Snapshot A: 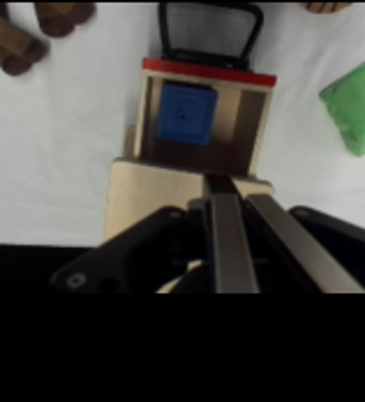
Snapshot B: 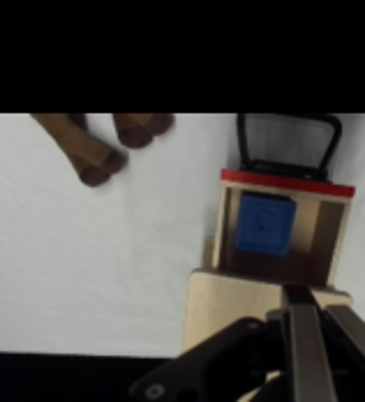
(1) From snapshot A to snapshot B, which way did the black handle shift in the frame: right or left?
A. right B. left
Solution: A
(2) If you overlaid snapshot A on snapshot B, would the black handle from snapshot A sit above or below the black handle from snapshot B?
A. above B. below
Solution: A
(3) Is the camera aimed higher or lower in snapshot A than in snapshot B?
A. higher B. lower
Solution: B
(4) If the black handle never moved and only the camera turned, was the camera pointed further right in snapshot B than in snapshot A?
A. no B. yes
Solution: A
